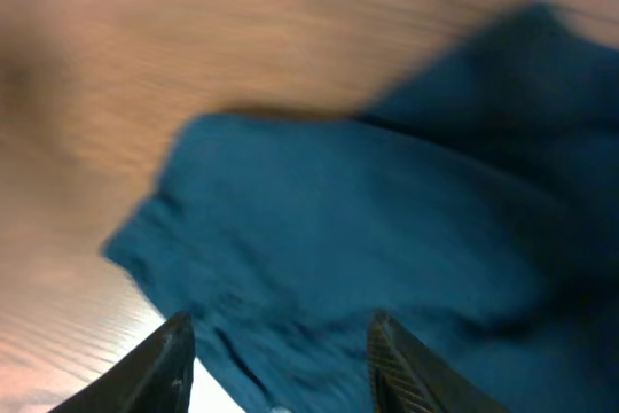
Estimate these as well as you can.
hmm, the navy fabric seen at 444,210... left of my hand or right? right
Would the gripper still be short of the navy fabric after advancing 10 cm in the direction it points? Yes.
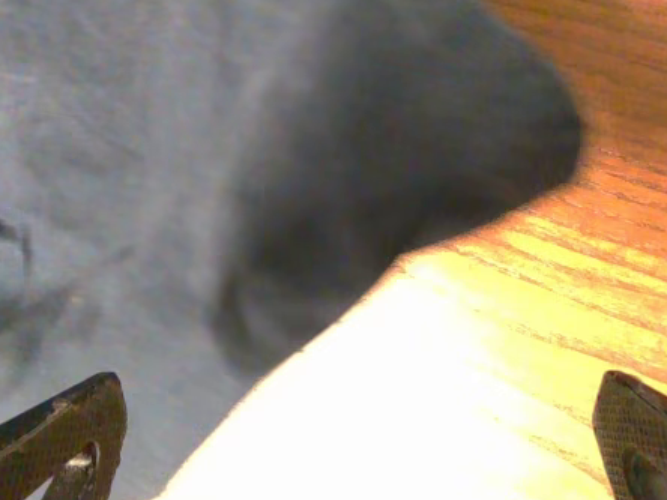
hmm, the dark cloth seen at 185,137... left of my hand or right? left
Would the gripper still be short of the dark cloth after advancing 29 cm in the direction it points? No.
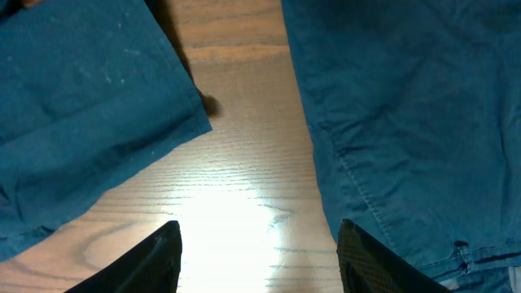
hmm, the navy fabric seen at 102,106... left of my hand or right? left
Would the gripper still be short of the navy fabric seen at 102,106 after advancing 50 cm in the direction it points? No.
